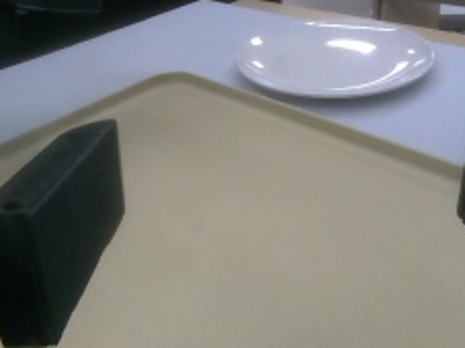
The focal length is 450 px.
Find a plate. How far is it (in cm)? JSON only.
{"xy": [339, 56], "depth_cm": 49.3}
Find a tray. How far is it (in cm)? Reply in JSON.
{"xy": [267, 215], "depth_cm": 29.0}
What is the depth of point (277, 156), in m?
0.34
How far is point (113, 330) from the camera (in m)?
0.23
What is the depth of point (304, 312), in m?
0.23
